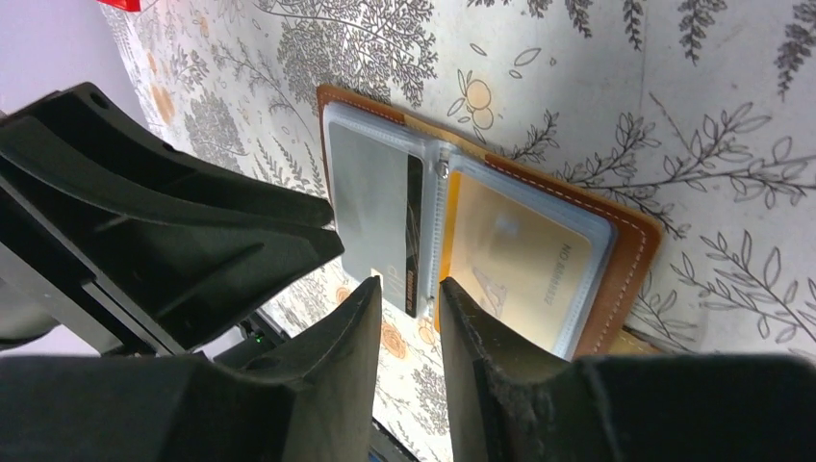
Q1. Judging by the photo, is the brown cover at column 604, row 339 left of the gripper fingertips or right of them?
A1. right

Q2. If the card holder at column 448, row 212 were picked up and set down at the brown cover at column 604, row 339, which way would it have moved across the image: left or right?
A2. right

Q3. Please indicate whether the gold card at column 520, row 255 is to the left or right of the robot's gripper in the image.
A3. right

